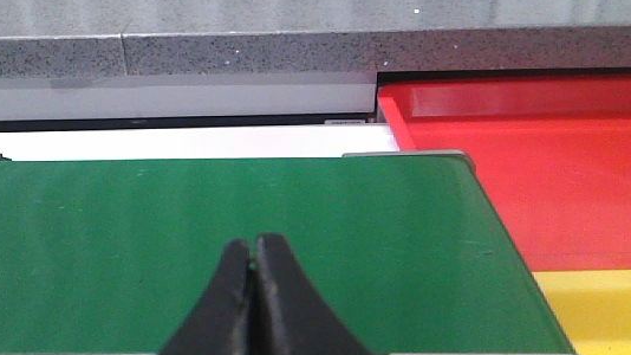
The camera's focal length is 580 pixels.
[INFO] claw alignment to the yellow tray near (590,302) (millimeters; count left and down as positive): [-176, +126]
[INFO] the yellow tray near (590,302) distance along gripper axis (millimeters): 161
